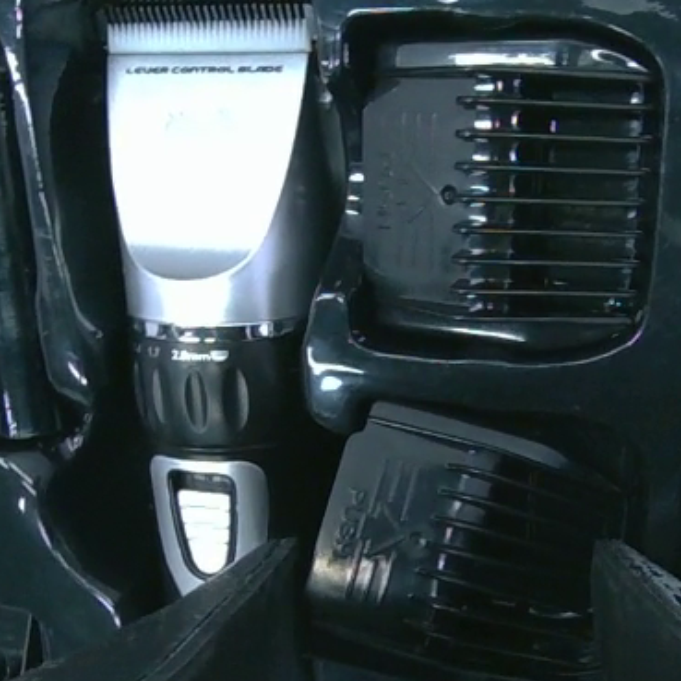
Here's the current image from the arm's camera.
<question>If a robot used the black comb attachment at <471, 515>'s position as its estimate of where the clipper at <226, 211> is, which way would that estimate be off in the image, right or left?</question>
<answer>right</answer>
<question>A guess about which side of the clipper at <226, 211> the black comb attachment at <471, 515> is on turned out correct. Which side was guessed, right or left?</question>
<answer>right</answer>
